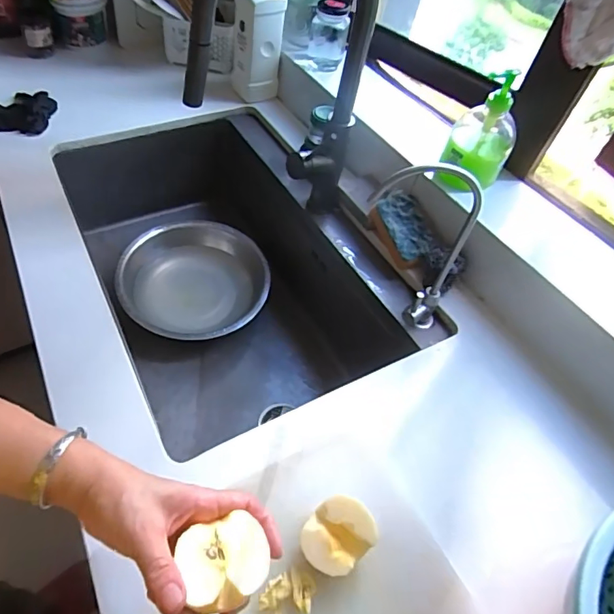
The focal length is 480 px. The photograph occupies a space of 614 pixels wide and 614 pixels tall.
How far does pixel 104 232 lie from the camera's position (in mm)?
974

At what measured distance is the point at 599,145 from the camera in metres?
0.85

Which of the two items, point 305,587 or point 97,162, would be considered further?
point 97,162

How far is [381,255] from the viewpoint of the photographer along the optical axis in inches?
30.38

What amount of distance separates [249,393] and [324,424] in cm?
29.8

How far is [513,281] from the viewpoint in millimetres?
685

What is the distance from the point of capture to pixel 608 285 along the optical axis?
688 millimetres

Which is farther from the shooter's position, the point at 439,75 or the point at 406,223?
the point at 439,75

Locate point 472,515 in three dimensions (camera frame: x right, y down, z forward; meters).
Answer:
(0.159, 0.203, 0.531)

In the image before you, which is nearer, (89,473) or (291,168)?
(89,473)

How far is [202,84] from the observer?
1.908ft

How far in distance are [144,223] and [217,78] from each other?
0.38m

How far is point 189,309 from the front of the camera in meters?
0.90

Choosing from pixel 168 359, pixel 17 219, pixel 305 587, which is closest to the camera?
pixel 305 587

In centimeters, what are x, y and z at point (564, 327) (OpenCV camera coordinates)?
(32.2, 2.0, 66.9)

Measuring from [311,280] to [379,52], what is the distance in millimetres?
498

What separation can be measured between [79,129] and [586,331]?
2.829 feet

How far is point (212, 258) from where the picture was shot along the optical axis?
94.5 centimetres

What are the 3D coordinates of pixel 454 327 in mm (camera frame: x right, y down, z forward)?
(197, 22, 699)

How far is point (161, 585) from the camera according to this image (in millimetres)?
312

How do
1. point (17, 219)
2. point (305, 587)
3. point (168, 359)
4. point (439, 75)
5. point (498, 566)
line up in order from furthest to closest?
point (439, 75) → point (168, 359) → point (17, 219) → point (498, 566) → point (305, 587)

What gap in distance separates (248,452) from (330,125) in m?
0.48

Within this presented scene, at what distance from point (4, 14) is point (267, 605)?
4.123 feet
